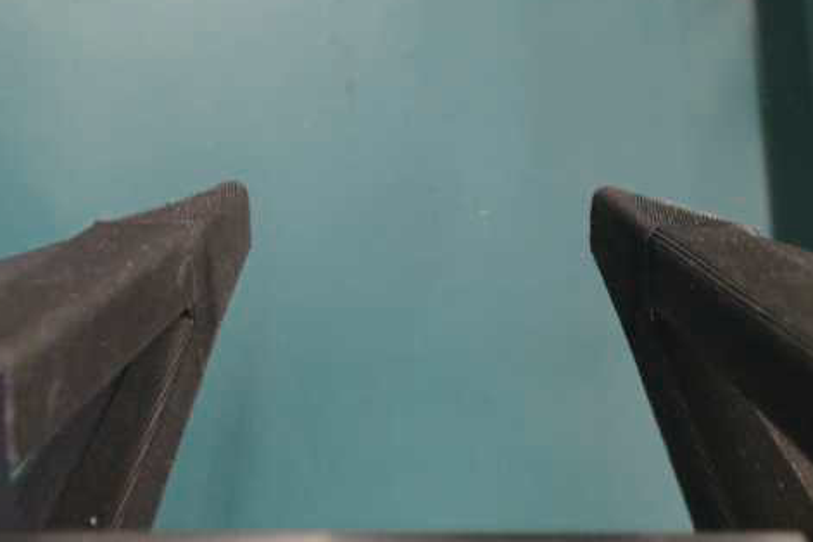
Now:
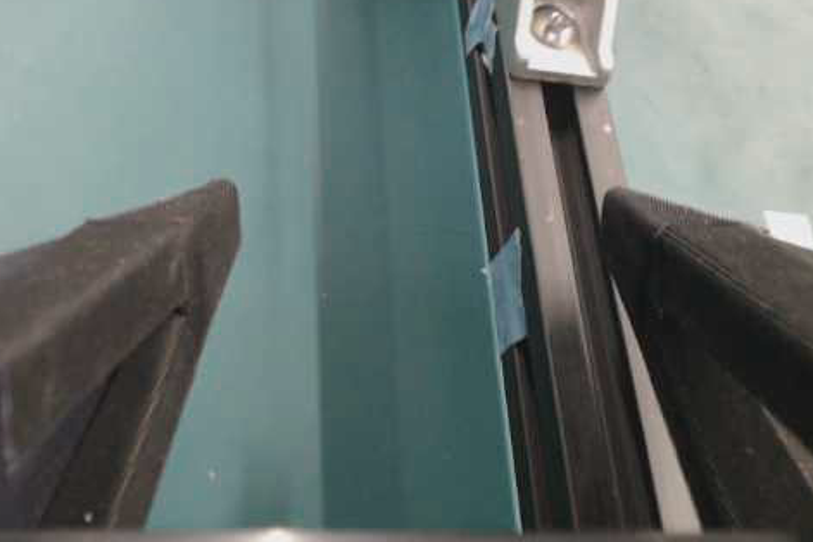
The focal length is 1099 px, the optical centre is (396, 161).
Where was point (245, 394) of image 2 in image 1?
[715, 170]
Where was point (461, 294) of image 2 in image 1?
out of view
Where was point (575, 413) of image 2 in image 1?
out of view
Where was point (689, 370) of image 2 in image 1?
on the gripper
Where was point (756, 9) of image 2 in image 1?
out of view
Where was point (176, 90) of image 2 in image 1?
out of view
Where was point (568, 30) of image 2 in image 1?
out of view
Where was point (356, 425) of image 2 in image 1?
[795, 194]
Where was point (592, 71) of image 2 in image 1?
out of view
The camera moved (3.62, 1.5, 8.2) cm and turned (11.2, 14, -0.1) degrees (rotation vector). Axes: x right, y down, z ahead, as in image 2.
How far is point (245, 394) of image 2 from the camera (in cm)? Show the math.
In image 1: (715, 170)
Lens distortion: small
Corrected for the turn = (715, 170) rotated by (-11.2, -14, 0.1) degrees = (441, 385)
Disparity in x = 441 − 245 = 196 px
Pixels from centre = 441 − 396 = 45 px
Depth = (focal length × move right − pixels from centre × move ahead) / disparity = (1099 × 3.62 − 45 × 8.2) / 196 = (3978.38 − 369) / 196 = 3609.38 / 196 = 18.4 cm
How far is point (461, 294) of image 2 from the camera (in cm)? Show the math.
In image 1: out of view, so can't triangulate
Depth by eye ≈ 20.9 cm
